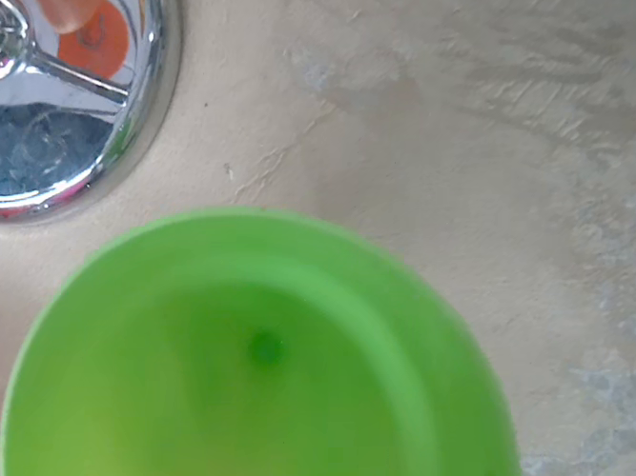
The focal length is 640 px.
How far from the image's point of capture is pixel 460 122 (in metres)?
0.27

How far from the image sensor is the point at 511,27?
269mm

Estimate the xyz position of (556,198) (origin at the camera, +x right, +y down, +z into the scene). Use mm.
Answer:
(78, -12, 271)

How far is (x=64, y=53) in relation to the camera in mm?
246

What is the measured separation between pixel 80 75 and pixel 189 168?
5.7 cm

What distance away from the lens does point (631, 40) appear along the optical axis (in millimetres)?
270

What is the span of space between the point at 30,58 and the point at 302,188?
0.12m

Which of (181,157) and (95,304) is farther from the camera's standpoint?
(181,157)

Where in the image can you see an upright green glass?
(259, 467)

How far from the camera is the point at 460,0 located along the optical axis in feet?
0.88

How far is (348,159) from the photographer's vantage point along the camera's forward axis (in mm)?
268

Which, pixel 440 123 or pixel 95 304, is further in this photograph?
pixel 440 123

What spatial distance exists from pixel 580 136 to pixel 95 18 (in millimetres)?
180

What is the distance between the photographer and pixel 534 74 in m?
0.27

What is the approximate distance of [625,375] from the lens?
0.27 metres

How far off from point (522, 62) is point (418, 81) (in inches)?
1.33

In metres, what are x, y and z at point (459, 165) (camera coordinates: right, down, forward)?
(0.046, -0.024, 0.269)
